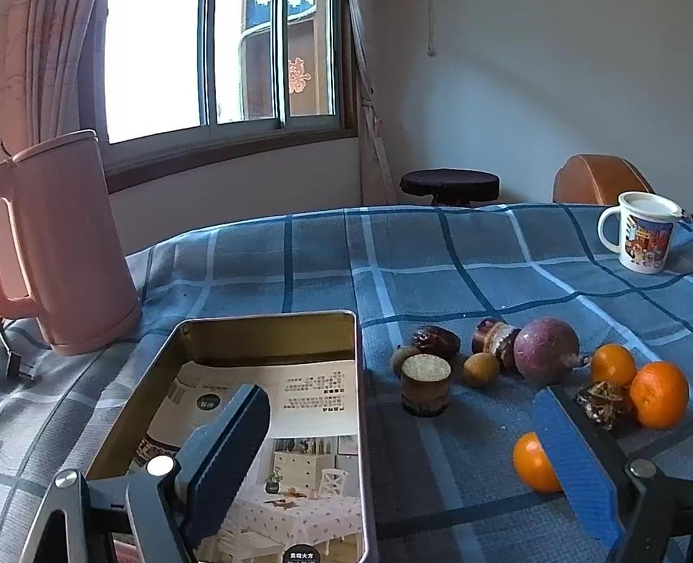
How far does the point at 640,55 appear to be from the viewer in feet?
5.077

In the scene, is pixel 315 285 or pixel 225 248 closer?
pixel 315 285

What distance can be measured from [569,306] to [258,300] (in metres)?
0.338

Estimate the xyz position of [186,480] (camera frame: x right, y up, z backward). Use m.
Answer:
(-0.038, -0.044, -0.070)

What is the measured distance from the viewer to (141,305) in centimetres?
43.1

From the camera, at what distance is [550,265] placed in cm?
43.9

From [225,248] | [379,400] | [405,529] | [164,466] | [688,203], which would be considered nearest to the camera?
[164,466]

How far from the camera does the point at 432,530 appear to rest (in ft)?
0.509

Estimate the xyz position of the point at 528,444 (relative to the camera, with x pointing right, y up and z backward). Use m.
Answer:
(0.096, -0.089, -0.169)

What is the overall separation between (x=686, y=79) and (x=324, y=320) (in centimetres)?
290.7

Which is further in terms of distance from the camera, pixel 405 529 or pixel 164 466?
pixel 405 529

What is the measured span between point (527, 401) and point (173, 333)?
0.272 metres

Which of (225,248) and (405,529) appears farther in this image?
(225,248)

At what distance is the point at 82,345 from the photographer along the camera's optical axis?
1.096 feet

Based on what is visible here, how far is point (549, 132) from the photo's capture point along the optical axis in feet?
6.954

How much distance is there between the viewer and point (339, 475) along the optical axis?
19.7cm

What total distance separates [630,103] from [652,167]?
1.554 ft

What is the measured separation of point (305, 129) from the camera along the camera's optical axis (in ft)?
6.591

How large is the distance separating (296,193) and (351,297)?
1.657m

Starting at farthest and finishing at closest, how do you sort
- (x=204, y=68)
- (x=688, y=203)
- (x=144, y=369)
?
(x=688, y=203), (x=204, y=68), (x=144, y=369)

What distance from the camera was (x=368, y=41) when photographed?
2.123 metres

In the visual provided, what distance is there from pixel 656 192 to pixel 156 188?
9.548ft

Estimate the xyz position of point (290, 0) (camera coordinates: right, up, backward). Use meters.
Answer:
(-0.387, 1.598, -1.680)
